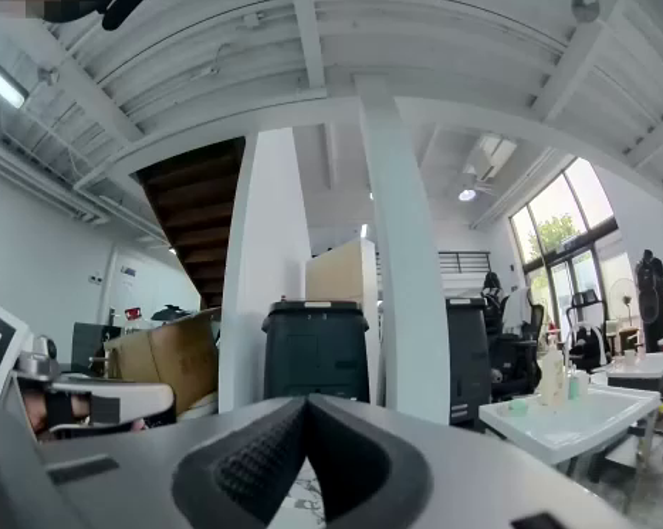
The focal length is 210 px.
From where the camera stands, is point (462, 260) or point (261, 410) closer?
point (261, 410)

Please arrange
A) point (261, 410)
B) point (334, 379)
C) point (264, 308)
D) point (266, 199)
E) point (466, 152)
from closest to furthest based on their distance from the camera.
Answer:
point (261, 410)
point (334, 379)
point (264, 308)
point (266, 199)
point (466, 152)

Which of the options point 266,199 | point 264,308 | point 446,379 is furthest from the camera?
point 266,199

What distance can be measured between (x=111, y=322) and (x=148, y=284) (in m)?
0.998

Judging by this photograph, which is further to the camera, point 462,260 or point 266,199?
point 462,260

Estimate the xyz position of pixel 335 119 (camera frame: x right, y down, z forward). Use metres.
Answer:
(0.054, -1.089, 1.486)

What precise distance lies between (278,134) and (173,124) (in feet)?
3.616

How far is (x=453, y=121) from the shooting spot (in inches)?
57.36

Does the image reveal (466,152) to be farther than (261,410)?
Yes

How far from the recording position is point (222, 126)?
55.68 inches

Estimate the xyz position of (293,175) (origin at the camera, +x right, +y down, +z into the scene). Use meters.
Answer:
(-0.517, -1.273, 2.919)

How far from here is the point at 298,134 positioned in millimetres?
3832

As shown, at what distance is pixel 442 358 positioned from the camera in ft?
2.413

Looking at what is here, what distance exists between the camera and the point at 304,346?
3.313 ft

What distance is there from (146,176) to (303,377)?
8.410 feet

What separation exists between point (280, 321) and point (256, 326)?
13.27 inches

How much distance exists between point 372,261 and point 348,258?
0.889 ft

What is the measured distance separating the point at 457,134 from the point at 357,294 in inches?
174.73

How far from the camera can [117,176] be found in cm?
154.8

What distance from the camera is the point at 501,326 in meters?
1.602

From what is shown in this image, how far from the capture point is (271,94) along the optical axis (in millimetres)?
1325

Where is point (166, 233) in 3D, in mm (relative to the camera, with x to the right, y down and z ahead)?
(-1979, -432, 2166)

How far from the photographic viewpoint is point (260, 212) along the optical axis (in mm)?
1516
